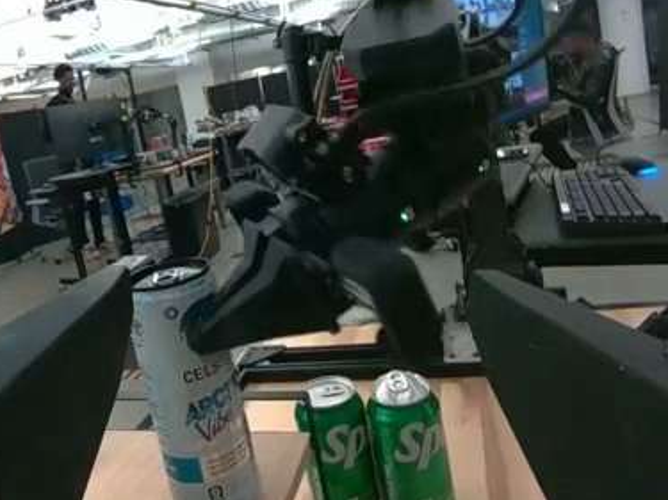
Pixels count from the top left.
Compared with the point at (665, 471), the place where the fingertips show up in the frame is higher.
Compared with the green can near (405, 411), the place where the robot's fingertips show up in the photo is higher.
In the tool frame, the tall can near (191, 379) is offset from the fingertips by 1.8 inches left, 6.5 inches down and 7.3 inches forward.
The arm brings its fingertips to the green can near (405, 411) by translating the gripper 4.7 inches right, 11.2 inches down and 11.7 inches forward.
